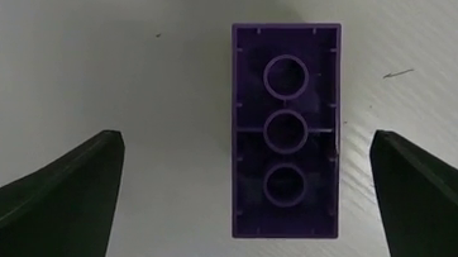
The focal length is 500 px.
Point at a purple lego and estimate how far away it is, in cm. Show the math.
Location: (286, 132)
Endpoints: (286, 24), (286, 237)
Size in the image = 237 - 24 = 213 px
Real size ≈ 6.3 cm
Depth = focal length × real size / size in the image = 500 × 6.3 / 213 = 14.8 cm
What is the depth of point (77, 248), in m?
0.11
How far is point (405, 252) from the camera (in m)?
0.12
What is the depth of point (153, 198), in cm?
22.8
